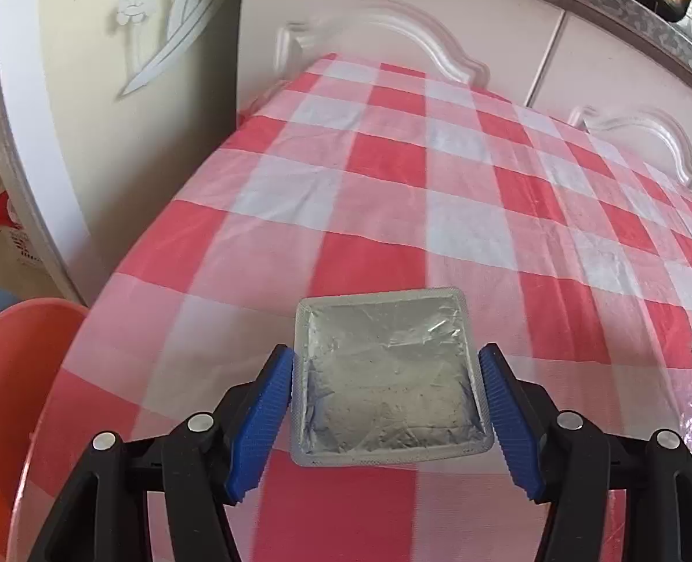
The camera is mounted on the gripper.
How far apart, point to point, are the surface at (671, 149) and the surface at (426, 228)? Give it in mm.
479 mm
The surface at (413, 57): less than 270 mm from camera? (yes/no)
no
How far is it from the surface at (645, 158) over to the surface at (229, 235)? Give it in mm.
547 mm
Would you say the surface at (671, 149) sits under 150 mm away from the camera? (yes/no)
no
